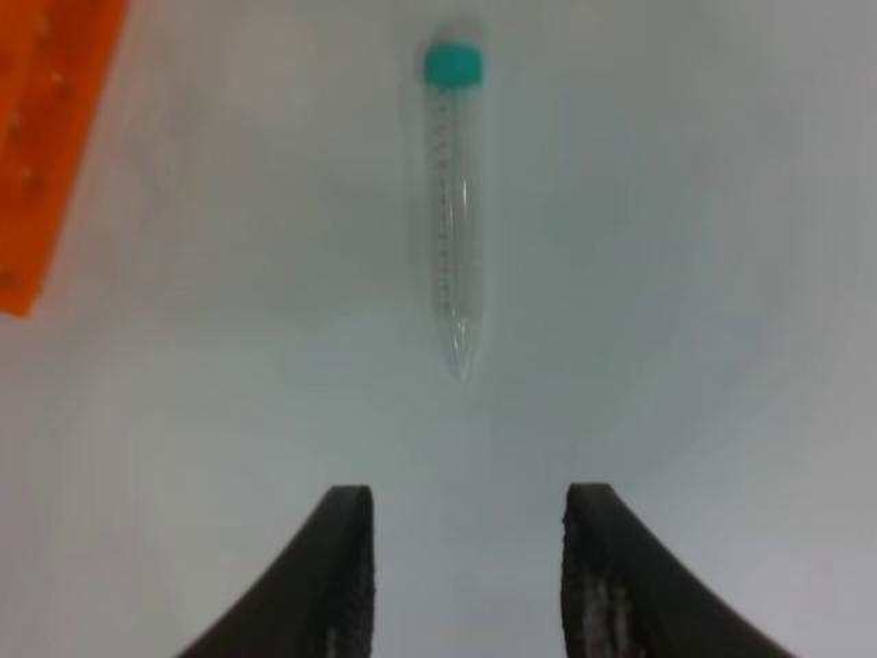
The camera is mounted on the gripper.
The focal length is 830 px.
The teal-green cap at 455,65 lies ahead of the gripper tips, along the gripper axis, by 0.217 m.
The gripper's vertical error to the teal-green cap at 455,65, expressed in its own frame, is 0.045 m up.
